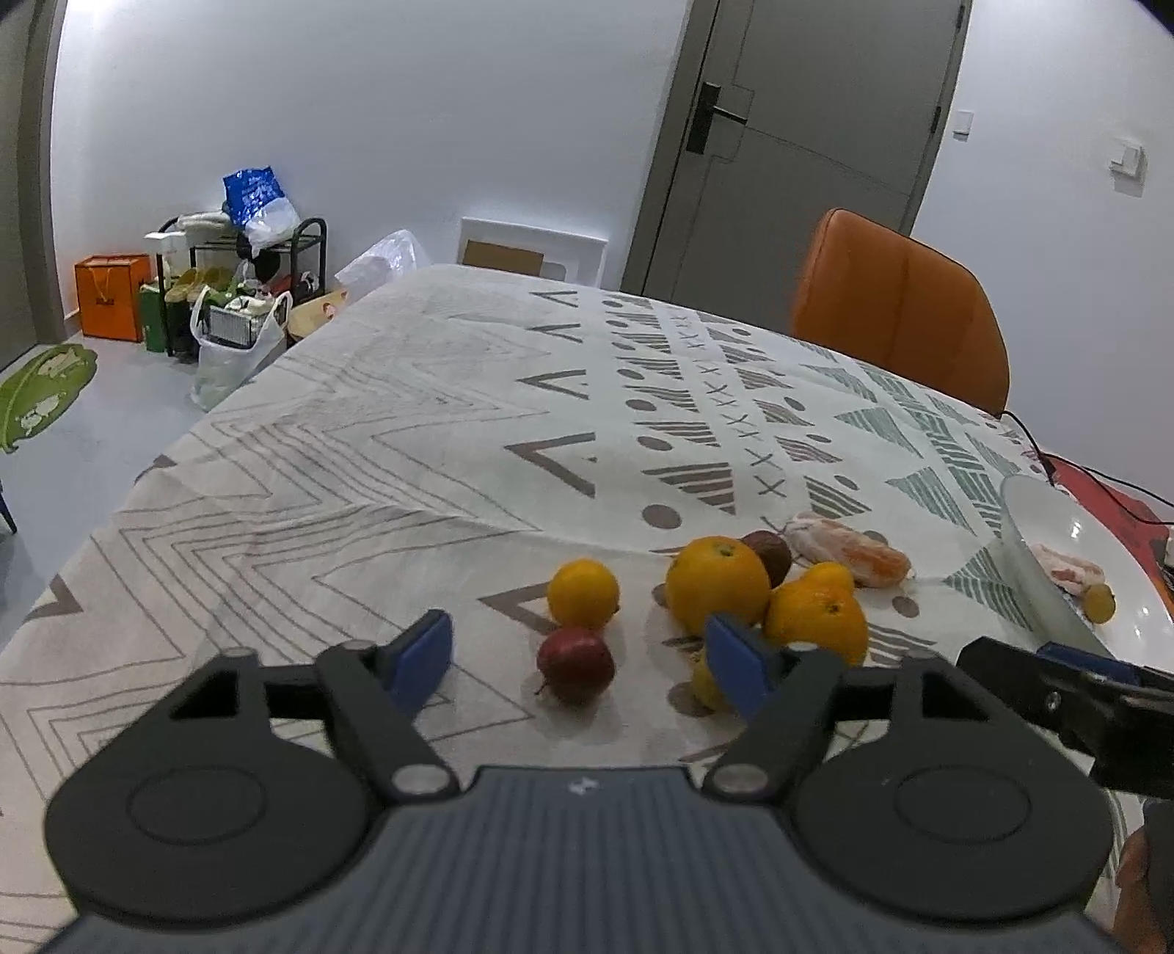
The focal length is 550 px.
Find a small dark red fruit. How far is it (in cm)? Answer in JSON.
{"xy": [577, 664], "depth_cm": 15.6}
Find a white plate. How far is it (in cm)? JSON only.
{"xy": [1037, 514], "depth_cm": 30.0}
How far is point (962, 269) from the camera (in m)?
0.73
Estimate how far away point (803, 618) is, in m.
0.17
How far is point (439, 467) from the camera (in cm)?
23.5
